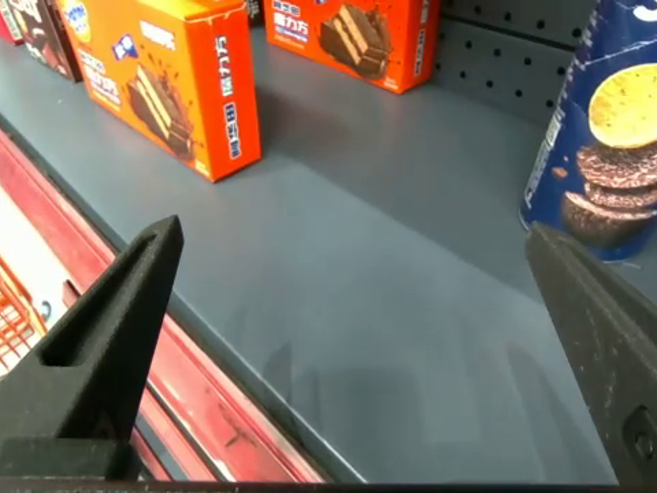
| nearer to lens (pixel (650,55) / pixel (533,186)) | pixel (650,55) |
| depth to pixel (444,88) (m) | 0.41 |
| more distant: the grey shelf board located at (355,315) or pixel (405,410) | grey shelf board located at (355,315) |
| pixel (37,91) camera distance (m) | 0.37 |
| estimated depth of pixel (505,415) (m) | 0.19 |
